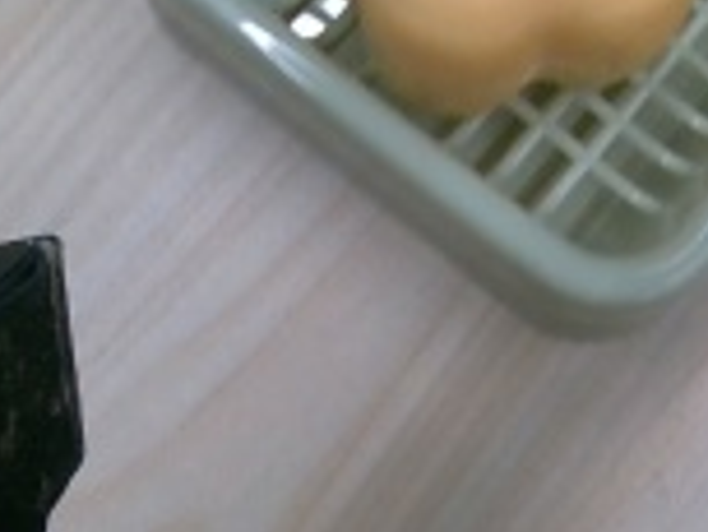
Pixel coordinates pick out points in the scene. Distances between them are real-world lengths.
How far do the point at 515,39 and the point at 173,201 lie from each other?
0.078 m

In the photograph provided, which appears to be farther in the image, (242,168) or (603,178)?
(242,168)

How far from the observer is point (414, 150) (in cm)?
15.7

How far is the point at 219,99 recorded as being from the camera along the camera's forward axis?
7.71 inches

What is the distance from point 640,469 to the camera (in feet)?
0.576

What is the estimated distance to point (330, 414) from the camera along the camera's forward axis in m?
0.183

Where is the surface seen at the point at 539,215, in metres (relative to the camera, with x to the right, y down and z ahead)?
(0.032, -0.009, 0.169)

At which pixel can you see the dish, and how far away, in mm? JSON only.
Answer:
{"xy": [566, 252], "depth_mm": 153}

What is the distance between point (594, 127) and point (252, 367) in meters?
0.075

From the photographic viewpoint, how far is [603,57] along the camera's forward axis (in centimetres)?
14.8

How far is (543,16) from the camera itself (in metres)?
0.143

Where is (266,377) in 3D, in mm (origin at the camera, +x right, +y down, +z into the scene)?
(-15, 20, 186)

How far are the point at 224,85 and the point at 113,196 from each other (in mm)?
30

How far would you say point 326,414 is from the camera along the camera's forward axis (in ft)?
0.601

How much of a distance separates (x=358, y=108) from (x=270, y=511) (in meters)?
0.074

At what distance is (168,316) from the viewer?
0.189 metres

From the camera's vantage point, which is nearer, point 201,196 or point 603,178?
point 603,178
